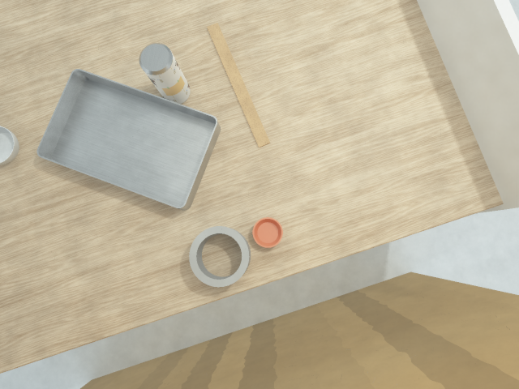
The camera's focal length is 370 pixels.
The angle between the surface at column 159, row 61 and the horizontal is 0°.
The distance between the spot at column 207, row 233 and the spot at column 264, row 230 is 105 mm.
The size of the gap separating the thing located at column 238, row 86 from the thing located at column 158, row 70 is 75 mm.
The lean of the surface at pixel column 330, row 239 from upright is 90°.
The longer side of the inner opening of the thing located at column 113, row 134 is 279 mm.
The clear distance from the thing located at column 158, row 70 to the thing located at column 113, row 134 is 5 mm.
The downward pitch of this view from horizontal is 82°.
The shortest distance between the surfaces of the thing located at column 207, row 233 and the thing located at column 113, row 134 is 54 mm.
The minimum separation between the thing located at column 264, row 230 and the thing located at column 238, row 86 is 132 mm.
